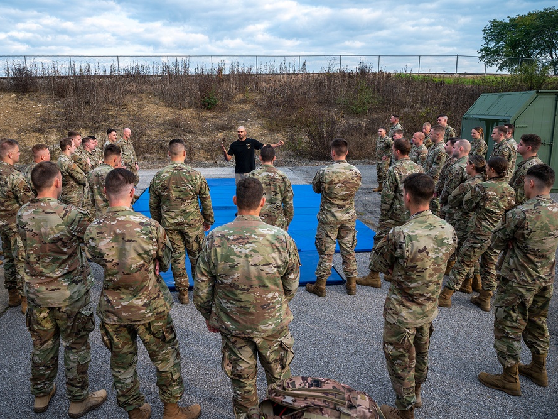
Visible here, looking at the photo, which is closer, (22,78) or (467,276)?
(467,276)

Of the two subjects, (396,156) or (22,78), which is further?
(22,78)

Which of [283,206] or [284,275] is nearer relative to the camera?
[284,275]

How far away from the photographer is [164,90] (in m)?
22.2

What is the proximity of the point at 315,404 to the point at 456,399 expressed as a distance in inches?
97.2

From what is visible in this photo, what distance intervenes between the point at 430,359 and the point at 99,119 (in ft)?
64.4

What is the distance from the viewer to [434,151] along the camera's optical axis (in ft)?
27.5

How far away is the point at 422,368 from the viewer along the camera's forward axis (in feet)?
10.6

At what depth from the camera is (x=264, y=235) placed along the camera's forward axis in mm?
2643

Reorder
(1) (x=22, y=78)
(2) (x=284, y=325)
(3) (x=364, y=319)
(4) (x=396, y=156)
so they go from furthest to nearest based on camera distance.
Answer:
(1) (x=22, y=78) > (4) (x=396, y=156) > (3) (x=364, y=319) > (2) (x=284, y=325)

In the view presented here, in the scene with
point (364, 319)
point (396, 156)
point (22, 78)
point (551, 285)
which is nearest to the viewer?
point (551, 285)

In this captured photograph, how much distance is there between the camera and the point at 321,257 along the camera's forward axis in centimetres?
531

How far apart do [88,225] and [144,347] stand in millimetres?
1820

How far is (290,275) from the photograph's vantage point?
2.76 metres

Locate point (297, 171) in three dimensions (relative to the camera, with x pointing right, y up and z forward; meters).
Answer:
(0.71, 1.45, 15.12)

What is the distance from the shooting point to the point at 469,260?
512cm

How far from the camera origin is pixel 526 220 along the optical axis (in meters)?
3.55

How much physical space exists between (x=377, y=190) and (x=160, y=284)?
9.27 meters

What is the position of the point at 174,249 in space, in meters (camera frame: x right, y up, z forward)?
(-1.34, -0.51, 5.05)

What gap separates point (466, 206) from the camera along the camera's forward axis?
5314 mm

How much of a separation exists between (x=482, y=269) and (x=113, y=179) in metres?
4.56

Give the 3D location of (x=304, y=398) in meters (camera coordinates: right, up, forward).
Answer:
(0.10, -0.77, 1.62)

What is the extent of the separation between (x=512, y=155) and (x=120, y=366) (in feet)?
27.1
